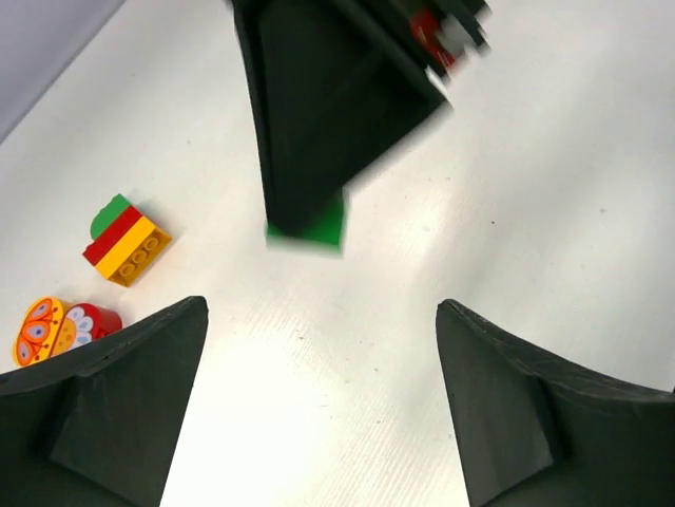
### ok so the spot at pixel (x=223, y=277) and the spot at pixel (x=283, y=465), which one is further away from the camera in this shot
spot at pixel (x=223, y=277)

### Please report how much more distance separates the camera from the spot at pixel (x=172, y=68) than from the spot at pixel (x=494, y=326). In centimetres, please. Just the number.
36.0

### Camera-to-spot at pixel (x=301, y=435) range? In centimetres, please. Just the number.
32.7

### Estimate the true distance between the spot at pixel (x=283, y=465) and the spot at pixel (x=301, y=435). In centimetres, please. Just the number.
2.6

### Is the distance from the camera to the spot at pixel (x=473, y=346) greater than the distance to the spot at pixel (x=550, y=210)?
No

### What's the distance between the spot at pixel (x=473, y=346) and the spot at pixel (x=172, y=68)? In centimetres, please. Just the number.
49.3

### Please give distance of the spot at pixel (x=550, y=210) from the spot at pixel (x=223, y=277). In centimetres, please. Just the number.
29.5

